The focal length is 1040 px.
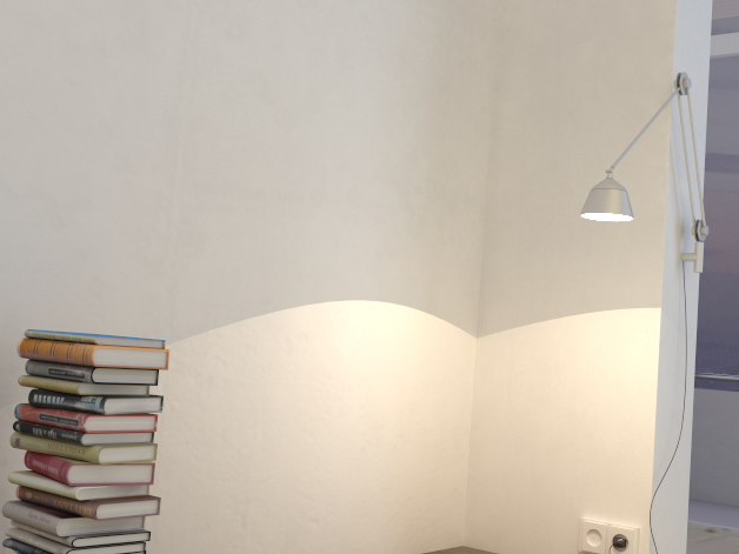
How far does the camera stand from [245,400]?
2995 millimetres

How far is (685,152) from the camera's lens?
144 inches

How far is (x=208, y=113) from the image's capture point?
285 cm

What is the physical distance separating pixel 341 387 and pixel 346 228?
0.51m

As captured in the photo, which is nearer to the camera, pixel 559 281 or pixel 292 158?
pixel 292 158

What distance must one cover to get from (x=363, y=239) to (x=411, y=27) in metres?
0.79

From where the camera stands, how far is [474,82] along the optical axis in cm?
397

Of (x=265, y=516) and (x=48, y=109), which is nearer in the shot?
(x=48, y=109)

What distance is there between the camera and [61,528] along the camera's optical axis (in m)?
1.99

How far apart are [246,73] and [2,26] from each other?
806mm

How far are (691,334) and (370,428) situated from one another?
125 centimetres

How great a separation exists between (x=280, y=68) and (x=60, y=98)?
813 millimetres

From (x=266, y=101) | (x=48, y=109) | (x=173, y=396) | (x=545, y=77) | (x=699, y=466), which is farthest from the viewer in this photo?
(x=699, y=466)

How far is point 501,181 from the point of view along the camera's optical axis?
13.2 feet

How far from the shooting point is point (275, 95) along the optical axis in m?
3.07

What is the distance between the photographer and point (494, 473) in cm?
392

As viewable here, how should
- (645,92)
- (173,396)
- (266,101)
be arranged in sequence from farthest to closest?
1. (645,92)
2. (266,101)
3. (173,396)

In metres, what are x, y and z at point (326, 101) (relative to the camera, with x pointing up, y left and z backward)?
(0.55, 0.14, -3.26)

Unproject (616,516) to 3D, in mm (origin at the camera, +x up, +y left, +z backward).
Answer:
(-817, -837, -3628)

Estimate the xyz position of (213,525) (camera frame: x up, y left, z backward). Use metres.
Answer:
(-0.69, 0.43, -2.90)

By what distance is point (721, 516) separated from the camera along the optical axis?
640 centimetres

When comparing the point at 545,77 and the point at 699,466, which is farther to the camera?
the point at 699,466

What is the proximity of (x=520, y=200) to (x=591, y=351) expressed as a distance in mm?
631
